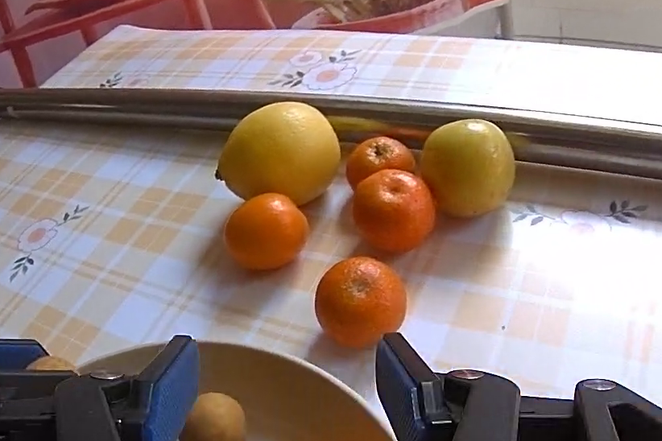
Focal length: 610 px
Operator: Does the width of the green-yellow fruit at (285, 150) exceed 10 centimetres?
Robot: No
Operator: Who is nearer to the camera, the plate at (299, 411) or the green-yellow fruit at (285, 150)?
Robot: plate
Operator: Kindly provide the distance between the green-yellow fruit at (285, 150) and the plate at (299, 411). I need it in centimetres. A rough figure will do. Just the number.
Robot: 13
